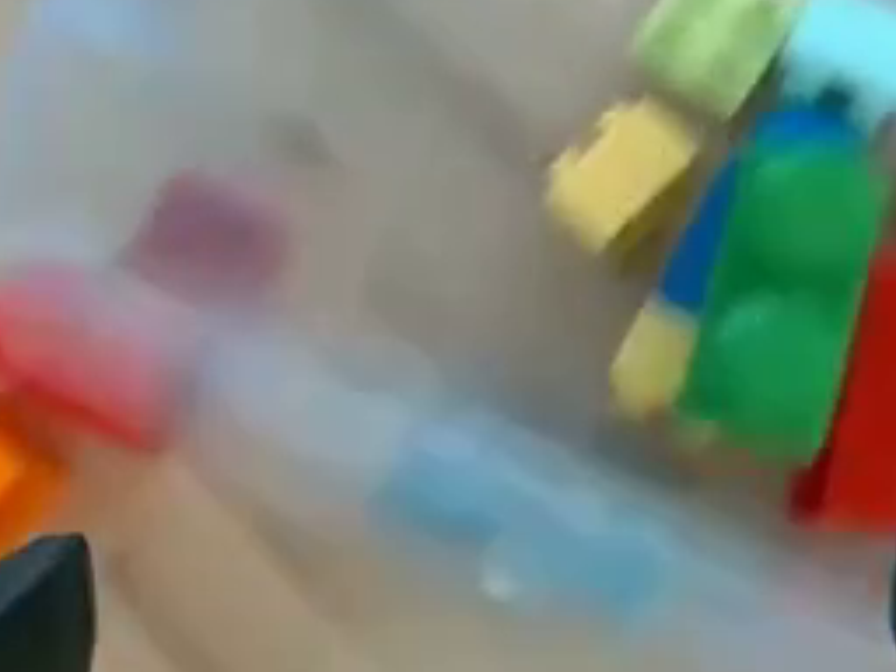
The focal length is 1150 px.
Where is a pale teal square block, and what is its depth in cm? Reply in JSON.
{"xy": [866, 43], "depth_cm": 26.3}
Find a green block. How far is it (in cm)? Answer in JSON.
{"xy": [806, 225], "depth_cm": 25.3}
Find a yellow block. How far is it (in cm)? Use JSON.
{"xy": [617, 190], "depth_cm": 27.4}
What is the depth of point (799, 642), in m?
0.29
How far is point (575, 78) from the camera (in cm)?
30.6
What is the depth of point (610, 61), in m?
0.30
